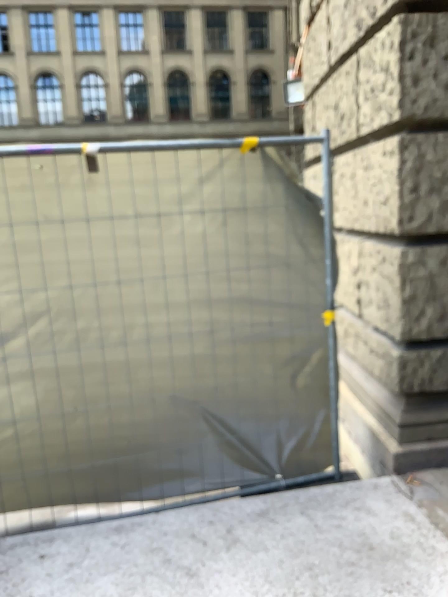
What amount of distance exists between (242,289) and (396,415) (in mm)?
1012

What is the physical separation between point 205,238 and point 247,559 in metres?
1.49

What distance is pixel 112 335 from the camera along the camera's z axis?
2.77 meters

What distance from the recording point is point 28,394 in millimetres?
2744

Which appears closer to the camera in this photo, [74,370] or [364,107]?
[364,107]

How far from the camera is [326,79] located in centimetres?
336

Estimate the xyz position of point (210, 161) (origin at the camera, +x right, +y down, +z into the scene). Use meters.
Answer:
(-0.07, -0.65, 2.43)

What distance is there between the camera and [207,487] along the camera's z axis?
2.75 m

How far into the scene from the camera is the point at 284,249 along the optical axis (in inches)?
104

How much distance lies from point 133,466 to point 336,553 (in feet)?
4.31

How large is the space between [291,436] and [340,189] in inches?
59.2

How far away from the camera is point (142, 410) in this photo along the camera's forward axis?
289cm

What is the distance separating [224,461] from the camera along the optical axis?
2.81 meters

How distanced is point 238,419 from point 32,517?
1168 millimetres

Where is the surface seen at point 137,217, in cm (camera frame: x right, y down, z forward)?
(-44, -40, 253)

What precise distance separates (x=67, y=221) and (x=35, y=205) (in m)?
0.17

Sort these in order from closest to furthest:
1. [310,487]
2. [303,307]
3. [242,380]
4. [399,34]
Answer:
1. [399,34]
2. [310,487]
3. [303,307]
4. [242,380]

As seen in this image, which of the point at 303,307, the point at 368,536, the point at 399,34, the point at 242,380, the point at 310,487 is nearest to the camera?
the point at 368,536

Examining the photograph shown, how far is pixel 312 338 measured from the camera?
2750mm

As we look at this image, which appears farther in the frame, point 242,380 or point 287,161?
point 242,380

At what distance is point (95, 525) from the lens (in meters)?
2.31

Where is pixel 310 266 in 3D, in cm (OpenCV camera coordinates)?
(45, -16, 265)

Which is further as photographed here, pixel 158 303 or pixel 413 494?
pixel 158 303
